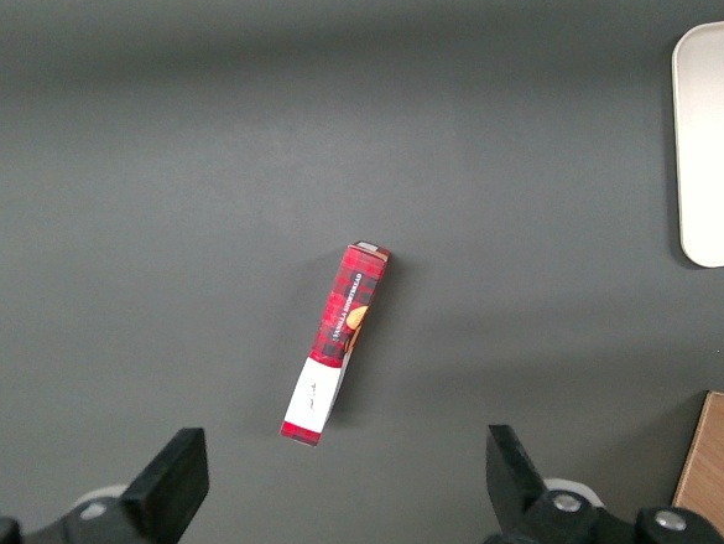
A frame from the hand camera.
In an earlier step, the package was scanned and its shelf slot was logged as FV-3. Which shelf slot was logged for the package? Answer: FV-3
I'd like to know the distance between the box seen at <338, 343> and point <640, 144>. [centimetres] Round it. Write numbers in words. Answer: Forty centimetres.
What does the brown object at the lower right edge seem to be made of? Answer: Wood, or something wood-like
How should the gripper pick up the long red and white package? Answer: Grip it gently across its narrow width near the middle so it doesn't get crushed.
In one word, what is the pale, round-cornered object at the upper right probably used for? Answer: Holding
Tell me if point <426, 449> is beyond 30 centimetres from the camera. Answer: Yes.
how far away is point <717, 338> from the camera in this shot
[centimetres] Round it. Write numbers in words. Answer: Fifty-four centimetres.
